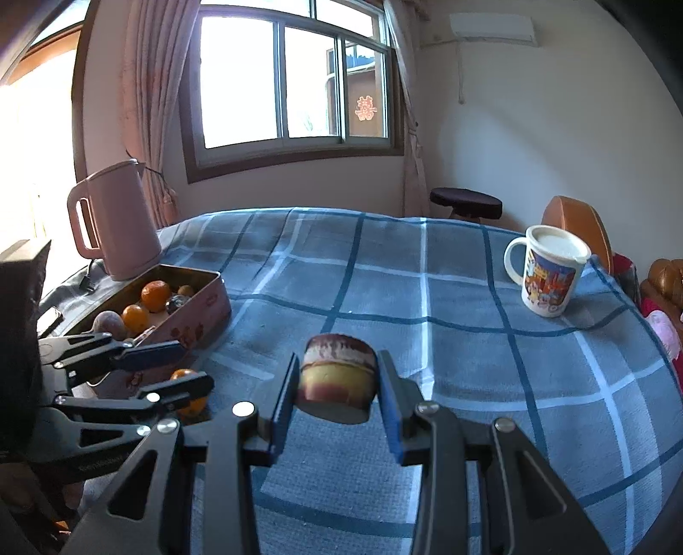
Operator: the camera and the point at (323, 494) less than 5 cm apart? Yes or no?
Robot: No
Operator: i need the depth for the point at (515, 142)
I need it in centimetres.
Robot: 156.9 cm
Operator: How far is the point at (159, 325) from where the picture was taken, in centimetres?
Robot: 20.7 cm
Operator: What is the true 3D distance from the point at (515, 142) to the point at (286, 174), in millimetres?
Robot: 1960 mm
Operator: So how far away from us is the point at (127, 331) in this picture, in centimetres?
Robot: 24.1 cm
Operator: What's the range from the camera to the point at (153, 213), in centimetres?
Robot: 89.5 cm
